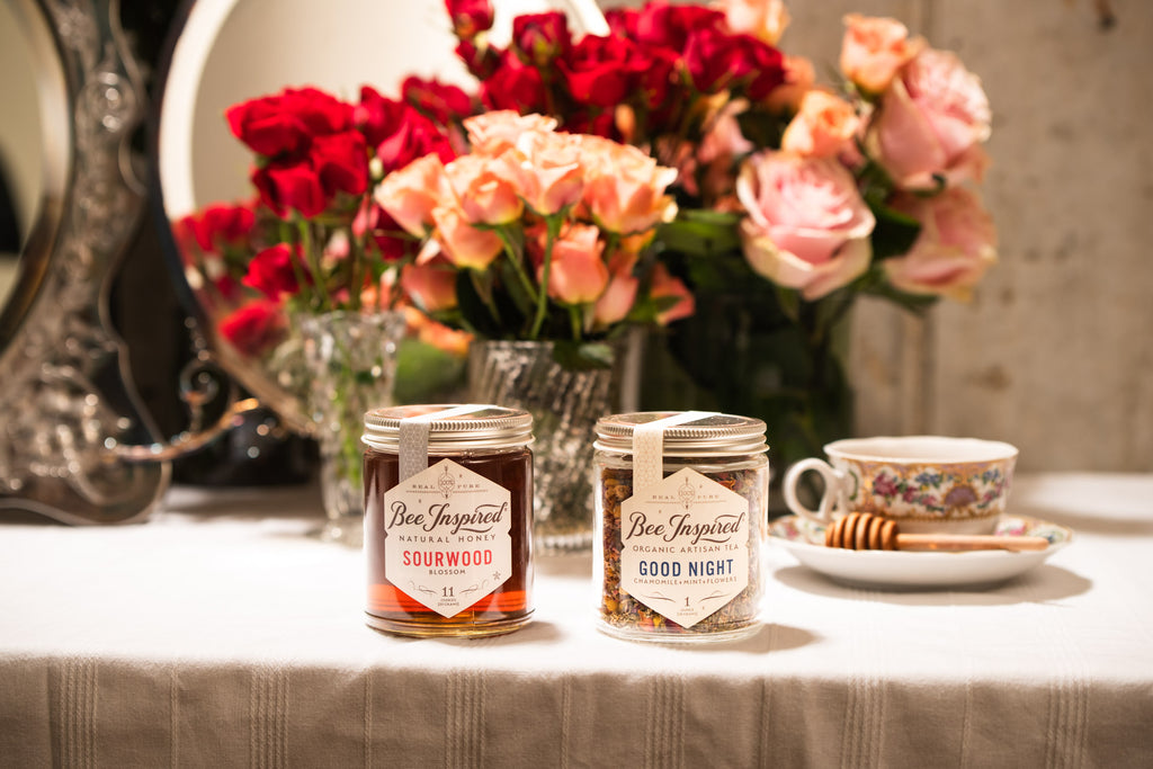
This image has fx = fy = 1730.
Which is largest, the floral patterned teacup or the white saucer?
The white saucer
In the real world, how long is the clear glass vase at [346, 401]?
127 millimetres
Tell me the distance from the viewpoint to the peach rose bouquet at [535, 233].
871 millimetres
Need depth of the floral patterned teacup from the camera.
848 millimetres
